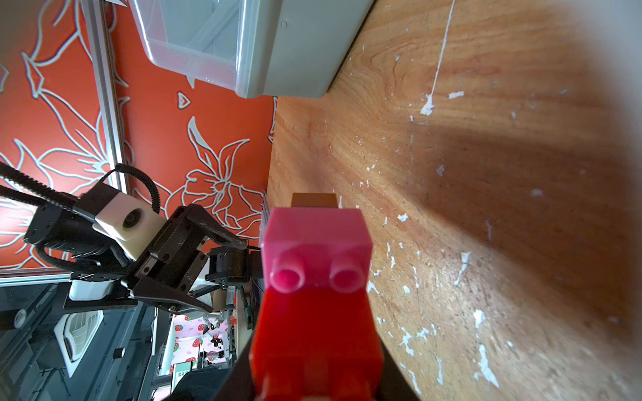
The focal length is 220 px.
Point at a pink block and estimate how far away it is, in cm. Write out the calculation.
Position in the image: (317, 244)
Edge pixels: (262, 250), (371, 249)
Span in pixels = sqrt((371 - 262)^2 + (250 - 249)^2) = 109 px
Actual span: about 3.4 cm
Depth = focal length * actual span / span in pixels = 220 * 3.4 / 109 = 6.9 cm
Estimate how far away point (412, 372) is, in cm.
15.9
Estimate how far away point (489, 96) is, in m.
0.119
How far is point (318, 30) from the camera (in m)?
0.224
